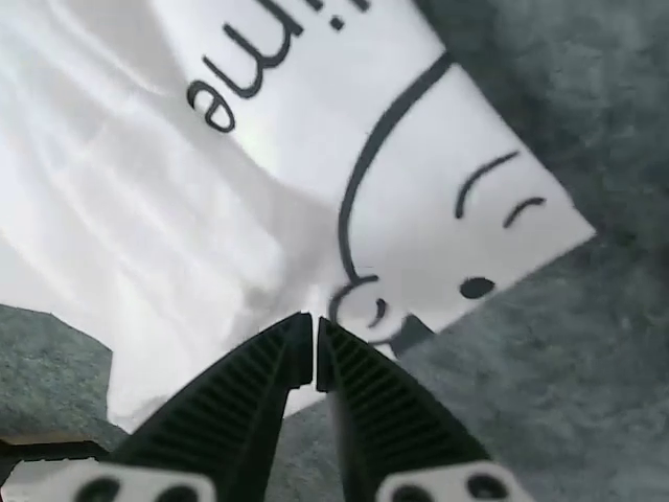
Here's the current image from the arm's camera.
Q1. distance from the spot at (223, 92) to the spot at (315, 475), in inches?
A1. 7.2 inches.

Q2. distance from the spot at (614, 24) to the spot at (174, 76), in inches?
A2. 4.5 inches.

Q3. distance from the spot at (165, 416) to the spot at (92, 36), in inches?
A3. 4.1 inches.

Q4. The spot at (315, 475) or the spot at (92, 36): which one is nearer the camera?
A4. The spot at (92, 36).

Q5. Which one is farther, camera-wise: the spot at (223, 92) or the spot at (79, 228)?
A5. The spot at (79, 228).

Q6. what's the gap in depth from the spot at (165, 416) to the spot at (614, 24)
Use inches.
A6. 1.0 inches.

